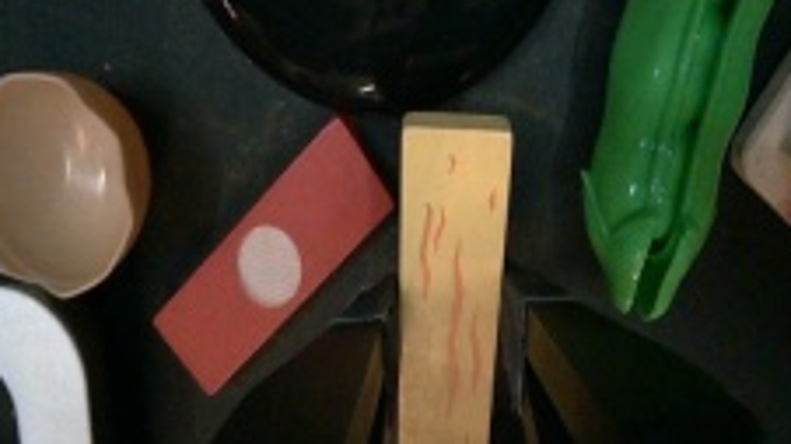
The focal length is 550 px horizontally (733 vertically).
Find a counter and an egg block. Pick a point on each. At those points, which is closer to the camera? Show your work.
Counter: at (554, 162), depth ≈ 15.9 cm
Egg block: at (449, 291), depth ≈ 12.7 cm
Depths: 12.7 < 15.9
Answer: egg block
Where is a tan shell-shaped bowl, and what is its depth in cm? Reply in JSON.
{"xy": [54, 180], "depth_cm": 14.8}
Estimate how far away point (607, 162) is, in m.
0.136
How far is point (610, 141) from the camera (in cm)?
13.5
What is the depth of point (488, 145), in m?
0.119
